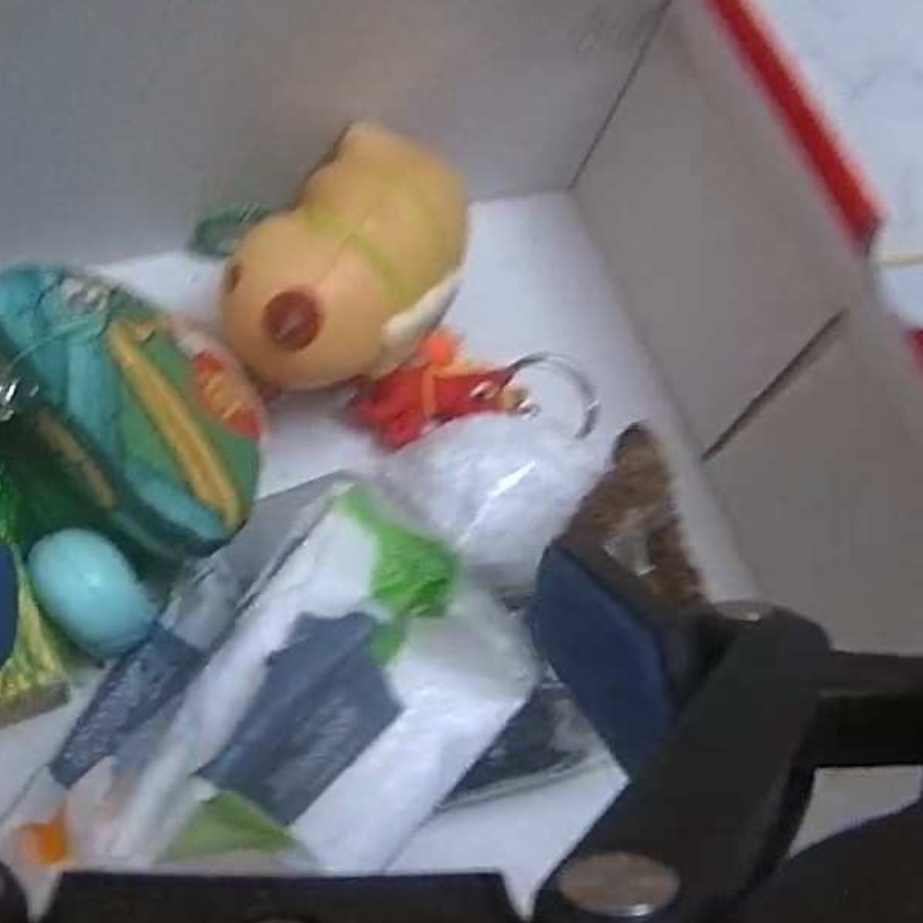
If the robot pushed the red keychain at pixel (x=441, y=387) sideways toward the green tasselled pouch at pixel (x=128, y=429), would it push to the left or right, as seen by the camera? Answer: left
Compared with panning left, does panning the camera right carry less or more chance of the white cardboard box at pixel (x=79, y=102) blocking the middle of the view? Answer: less
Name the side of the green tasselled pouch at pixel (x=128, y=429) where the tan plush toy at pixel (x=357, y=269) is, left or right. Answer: right
